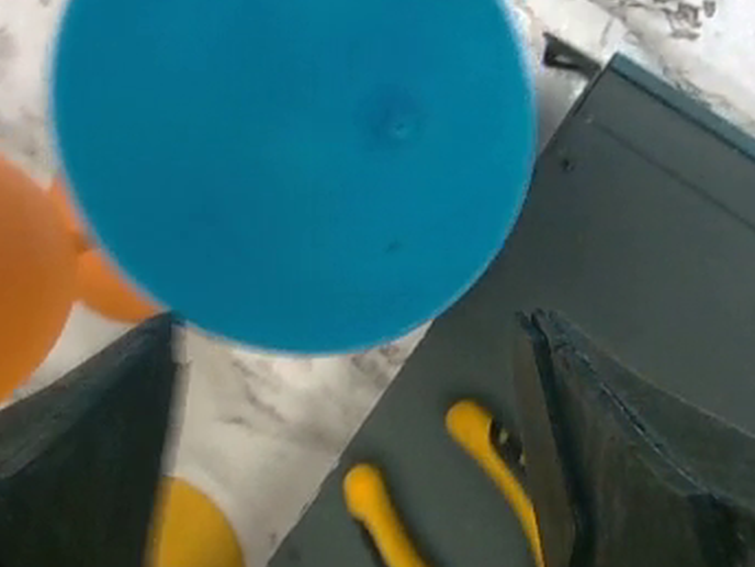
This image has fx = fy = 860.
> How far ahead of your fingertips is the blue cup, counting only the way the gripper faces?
Approx. 2.3 inches.
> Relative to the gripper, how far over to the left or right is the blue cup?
Left by 0.6 inches.
